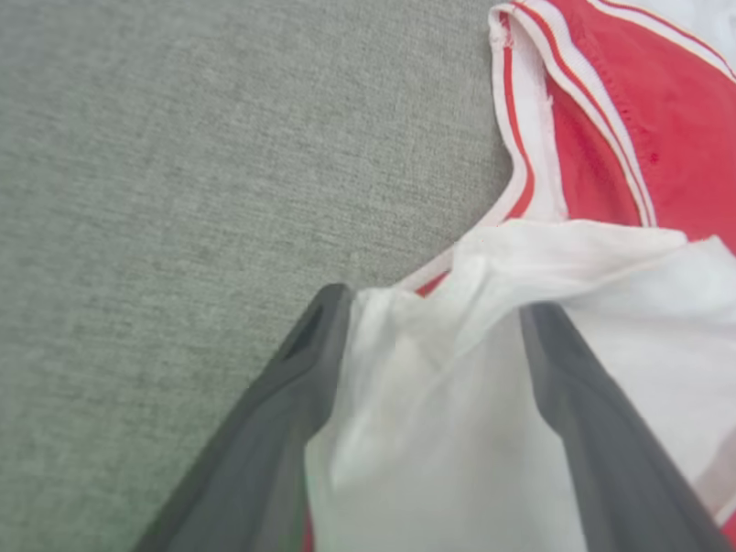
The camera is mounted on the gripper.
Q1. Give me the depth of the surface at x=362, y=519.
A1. 104 millimeters

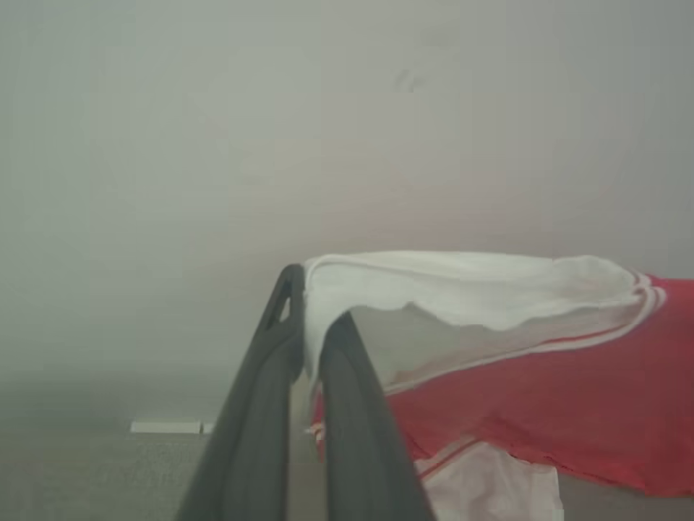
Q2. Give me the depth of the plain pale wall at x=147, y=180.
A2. 297 millimeters

